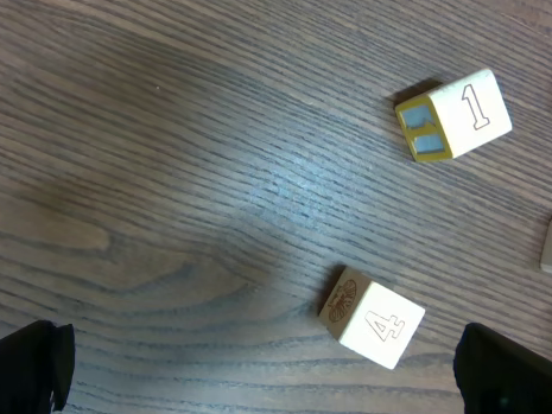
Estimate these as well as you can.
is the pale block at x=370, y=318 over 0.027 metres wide yes
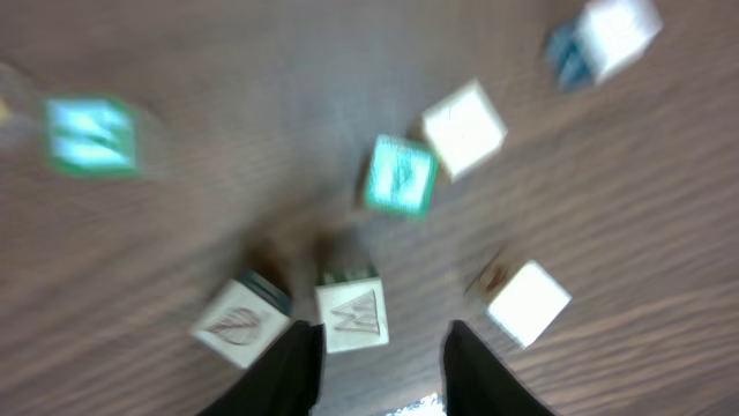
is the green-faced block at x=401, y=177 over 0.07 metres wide no
